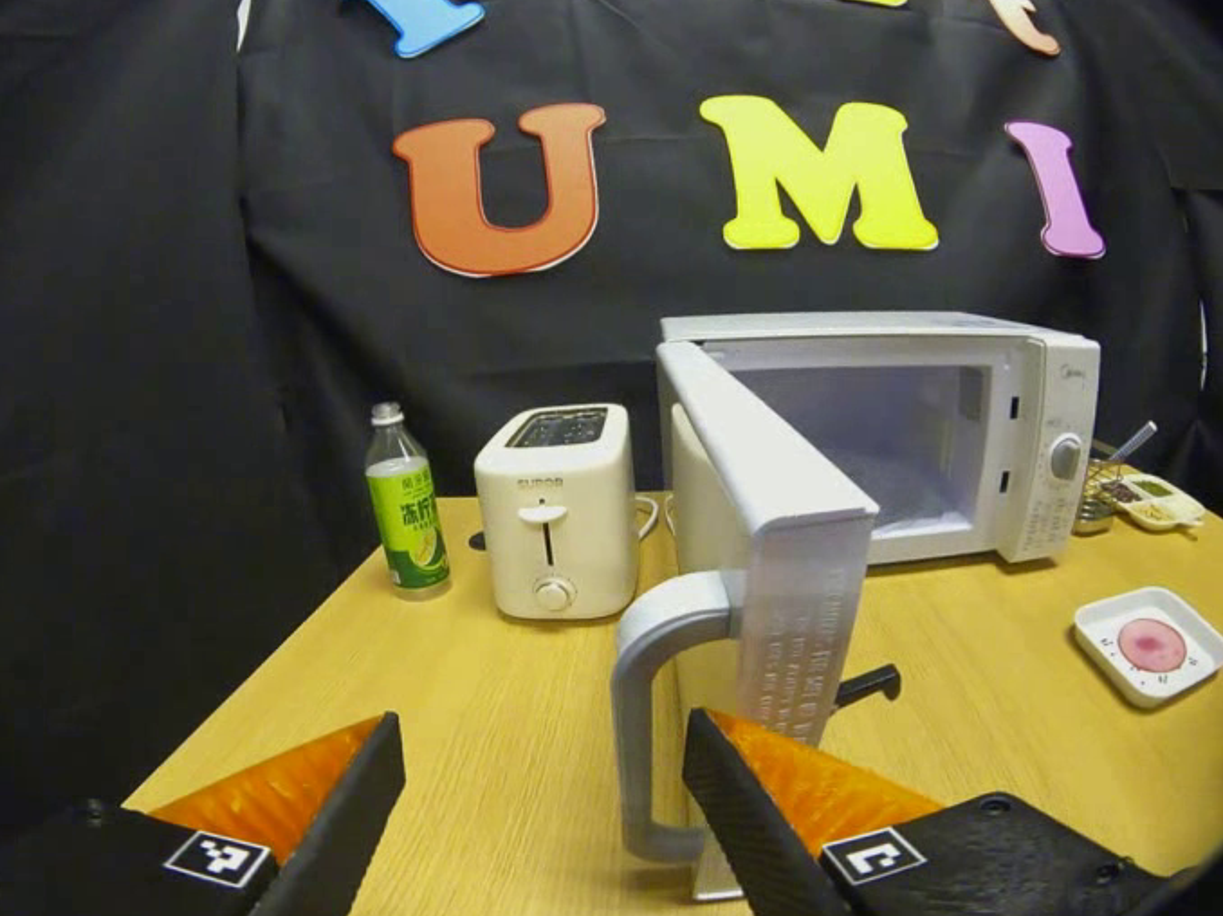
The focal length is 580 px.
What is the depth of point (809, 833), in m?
0.079
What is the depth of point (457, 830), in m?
0.258
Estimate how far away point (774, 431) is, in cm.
17.0
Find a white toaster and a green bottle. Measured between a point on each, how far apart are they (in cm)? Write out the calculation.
White toaster: at (551, 466), depth ≈ 42.9 cm
Green bottle: at (397, 469), depth ≈ 48.4 cm
Offset across the image ≈ 13.3 cm
Depth offset = 48.4 − 42.9 = 5.5 cm
Total distance = √(offset across the image² + depth offset²) = √(13.3² + 5.5²) = 14.4 cm
